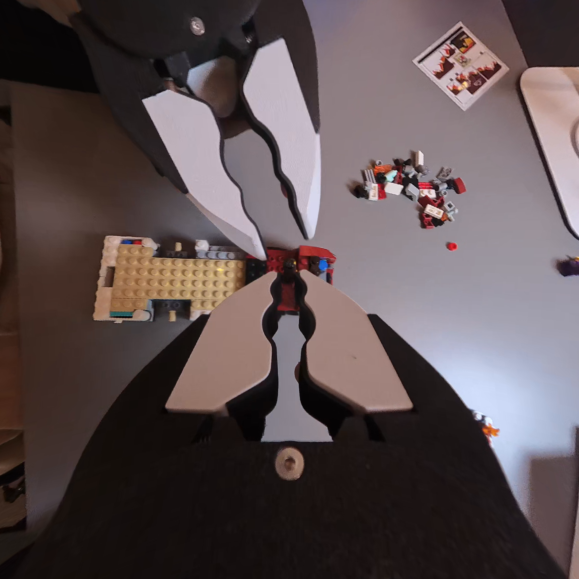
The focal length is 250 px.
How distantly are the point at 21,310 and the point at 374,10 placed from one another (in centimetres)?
46.8

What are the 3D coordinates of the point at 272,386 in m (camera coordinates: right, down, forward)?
(-0.005, 0.028, 0.071)

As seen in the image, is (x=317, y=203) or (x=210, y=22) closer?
(x=210, y=22)

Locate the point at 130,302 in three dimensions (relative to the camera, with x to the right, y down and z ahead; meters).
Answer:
(-0.116, 0.009, 0.181)

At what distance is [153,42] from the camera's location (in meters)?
0.100

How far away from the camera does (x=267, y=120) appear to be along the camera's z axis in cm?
12.1

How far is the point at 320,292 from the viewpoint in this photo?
10.8 cm

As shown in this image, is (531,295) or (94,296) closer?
(94,296)

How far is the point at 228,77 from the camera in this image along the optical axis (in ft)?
0.419

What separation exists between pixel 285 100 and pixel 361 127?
0.176 m

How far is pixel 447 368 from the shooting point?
22.3 centimetres

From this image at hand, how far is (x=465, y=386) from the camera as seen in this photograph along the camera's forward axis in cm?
22.2

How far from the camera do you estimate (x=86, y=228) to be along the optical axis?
20.7 cm

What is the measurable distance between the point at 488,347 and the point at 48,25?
0.485m

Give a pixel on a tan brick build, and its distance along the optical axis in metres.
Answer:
(173, 279), 0.189 metres

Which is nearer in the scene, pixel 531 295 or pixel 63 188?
pixel 63 188

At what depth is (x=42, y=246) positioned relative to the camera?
0.200 m

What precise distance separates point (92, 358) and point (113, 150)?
18.0 centimetres
